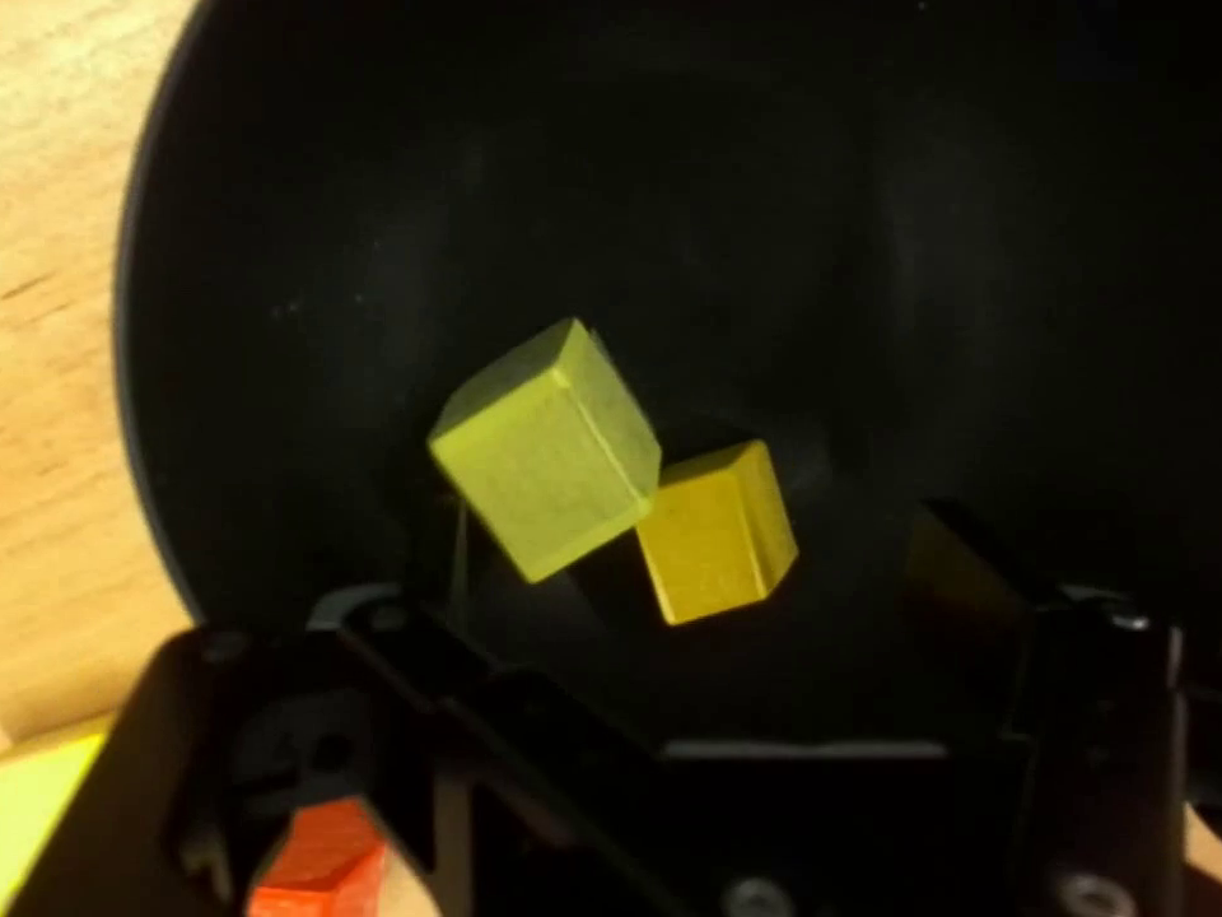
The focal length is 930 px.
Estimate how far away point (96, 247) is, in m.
0.182
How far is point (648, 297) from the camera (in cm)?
18.3
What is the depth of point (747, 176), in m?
0.174
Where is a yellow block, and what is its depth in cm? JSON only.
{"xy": [546, 454], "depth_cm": 15.5}
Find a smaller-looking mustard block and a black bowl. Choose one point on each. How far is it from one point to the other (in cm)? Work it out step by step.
Smaller-looking mustard block: at (716, 530), depth ≈ 17.2 cm
Black bowl: at (931, 233), depth ≈ 17.3 cm
Difference in the image plane ≈ 6.8 cm
Depth difference = 17.3 - 17.2 = 0.1 cm
Total distance = √(difference in the image plane² + depth difference²) = √(6.8² + 0.1²) = 6.8 cm
